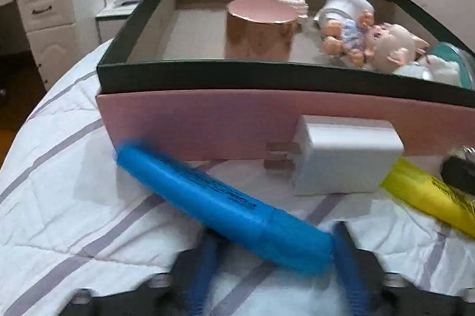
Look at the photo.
Would a robot be mistaken if it reported that the white charger appears right of the yellow highlighter at 415,186 in the camera image?
yes
Which one, the blue highlighter at 271,233 or the yellow highlighter at 415,186, is not the rightmost of the two?
the blue highlighter
Does moving the white charger to the image centre require decreasing its x-coordinate?
yes
